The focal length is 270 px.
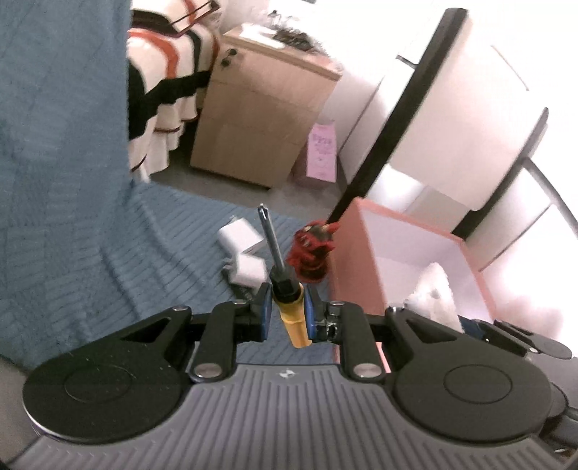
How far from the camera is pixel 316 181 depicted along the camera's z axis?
1.250m

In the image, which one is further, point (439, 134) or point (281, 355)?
point (439, 134)

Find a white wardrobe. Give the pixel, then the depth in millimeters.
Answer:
[376,111], 1202 millimeters

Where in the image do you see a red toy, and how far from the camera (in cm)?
(311, 253), 39.4 cm

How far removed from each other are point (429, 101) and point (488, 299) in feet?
1.230

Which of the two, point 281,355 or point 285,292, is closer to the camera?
point 285,292

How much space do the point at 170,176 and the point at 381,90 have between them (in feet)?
3.498

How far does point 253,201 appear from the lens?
110.5cm

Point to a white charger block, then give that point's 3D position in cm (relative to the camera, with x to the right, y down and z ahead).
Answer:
(240, 235), at (-7.2, 1.4, 40.3)

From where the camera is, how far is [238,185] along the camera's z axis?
112.7cm

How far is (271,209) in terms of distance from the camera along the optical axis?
3.667 feet

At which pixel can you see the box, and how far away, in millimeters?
[361,253], 376 millimeters

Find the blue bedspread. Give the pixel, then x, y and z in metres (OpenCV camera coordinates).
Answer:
[90,217], at (-0.271, -0.011, 0.300)

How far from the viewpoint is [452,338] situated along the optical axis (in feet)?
0.229

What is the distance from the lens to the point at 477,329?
6.39 inches

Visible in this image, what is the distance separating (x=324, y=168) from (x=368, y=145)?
9.56 inches

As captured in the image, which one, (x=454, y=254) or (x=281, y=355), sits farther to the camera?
(x=454, y=254)

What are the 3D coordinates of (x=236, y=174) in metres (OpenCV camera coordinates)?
(-0.218, -0.210, 1.091)

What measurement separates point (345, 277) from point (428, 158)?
24.8cm

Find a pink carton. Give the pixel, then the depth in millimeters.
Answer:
[323,152], 1261 millimeters

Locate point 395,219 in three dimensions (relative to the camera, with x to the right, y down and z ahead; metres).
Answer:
(0.192, -0.011, 0.467)

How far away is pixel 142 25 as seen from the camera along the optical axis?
0.529m

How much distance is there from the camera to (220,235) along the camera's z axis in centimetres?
40.0
